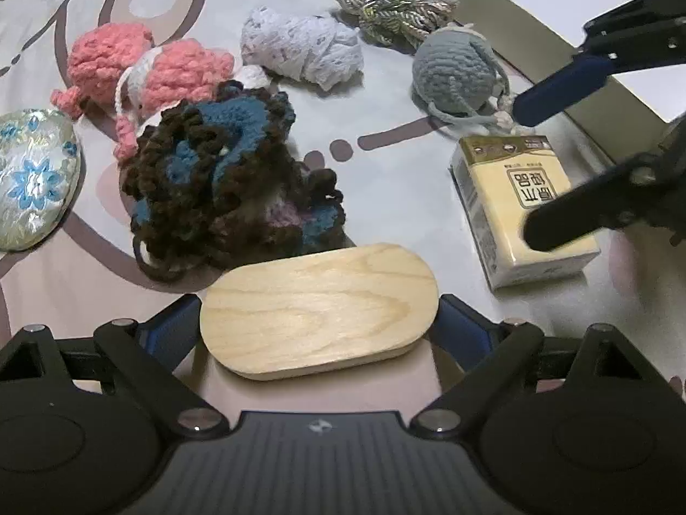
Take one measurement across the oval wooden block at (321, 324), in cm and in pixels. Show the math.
True size ≈ 4.5 cm
Endpoints: (309, 254), (330, 371)
Size in the image = sqrt((330 - 309)^2 + (371 - 254)^2) = 119 px
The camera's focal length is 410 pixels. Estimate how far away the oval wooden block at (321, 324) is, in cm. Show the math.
Distance = focal length * true size / size in the image = 410 * 4.5 / 119 = 15.5 cm
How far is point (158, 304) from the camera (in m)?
0.17
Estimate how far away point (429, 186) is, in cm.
20.4
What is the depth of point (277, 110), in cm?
15.7
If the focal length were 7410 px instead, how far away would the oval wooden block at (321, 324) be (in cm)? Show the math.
Distance = focal length * true size / size in the image = 7410 * 4.5 / 119 = 280.2 cm
